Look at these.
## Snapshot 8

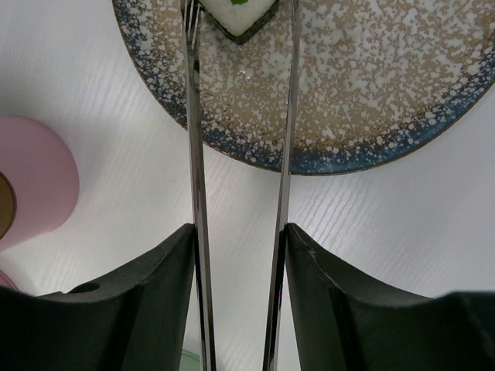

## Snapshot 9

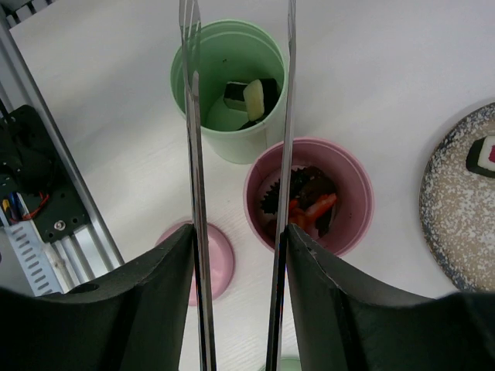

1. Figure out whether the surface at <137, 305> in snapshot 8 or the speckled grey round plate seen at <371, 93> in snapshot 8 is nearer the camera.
The surface at <137, 305> in snapshot 8 is closer to the camera.
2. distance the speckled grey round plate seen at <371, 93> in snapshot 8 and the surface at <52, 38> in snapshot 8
My estimate is 248 mm.
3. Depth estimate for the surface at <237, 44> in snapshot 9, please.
The surface at <237, 44> in snapshot 9 sits about 290 mm away.
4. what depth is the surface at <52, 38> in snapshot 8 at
It's 237 mm away.
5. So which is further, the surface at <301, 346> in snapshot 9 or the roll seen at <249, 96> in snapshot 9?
The more distant is the roll seen at <249, 96> in snapshot 9.
